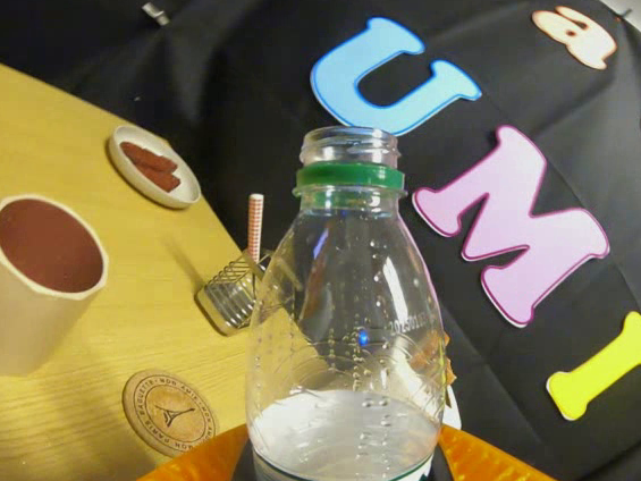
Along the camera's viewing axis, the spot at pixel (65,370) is 226 millimetres out.
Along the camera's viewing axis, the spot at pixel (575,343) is 581 millimetres out.
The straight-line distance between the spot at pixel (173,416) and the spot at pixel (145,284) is 204 millimetres.
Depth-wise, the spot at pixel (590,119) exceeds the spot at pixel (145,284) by 227 millimetres.
